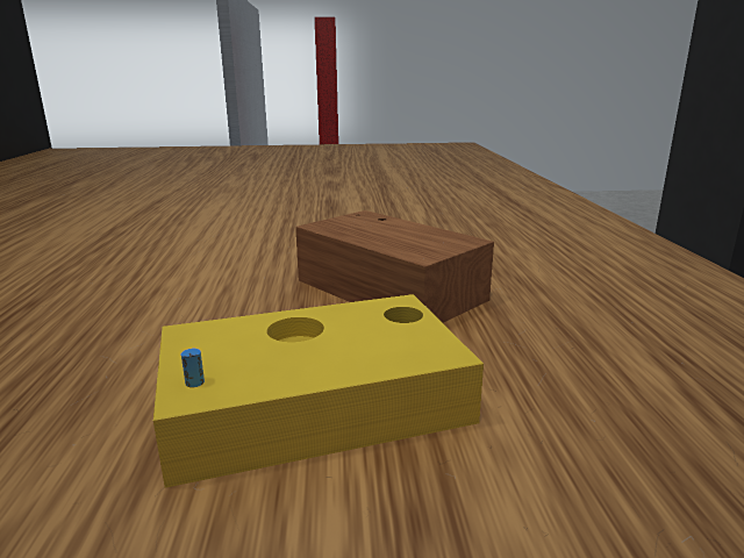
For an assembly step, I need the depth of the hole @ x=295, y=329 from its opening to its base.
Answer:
1.3 cm
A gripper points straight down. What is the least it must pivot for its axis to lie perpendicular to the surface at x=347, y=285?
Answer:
90 degrees
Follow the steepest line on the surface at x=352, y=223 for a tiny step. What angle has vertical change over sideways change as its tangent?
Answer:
0 degrees
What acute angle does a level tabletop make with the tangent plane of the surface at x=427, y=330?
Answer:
0 degrees
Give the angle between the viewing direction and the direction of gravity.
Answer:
69 degrees
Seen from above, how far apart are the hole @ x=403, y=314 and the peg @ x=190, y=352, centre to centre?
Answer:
13.1 cm
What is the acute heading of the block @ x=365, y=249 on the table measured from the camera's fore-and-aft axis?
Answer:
44 degrees
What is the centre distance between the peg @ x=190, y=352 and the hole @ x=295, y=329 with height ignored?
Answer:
7.1 cm
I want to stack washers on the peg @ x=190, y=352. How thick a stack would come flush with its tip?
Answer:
1.6 cm
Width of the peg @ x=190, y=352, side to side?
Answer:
0.9 cm
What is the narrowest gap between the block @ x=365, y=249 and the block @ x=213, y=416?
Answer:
1.8 cm
